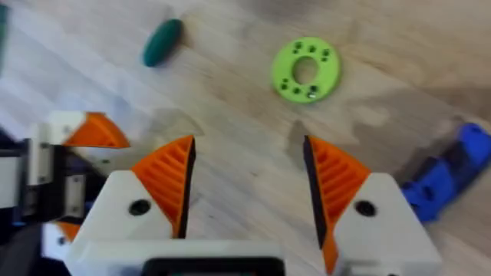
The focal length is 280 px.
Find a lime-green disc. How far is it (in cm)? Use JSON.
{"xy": [308, 47], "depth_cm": 36.9}
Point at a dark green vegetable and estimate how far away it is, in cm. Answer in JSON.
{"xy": [164, 38], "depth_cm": 44.1}
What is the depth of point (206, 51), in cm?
44.5
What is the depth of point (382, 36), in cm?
35.5
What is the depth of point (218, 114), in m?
0.446
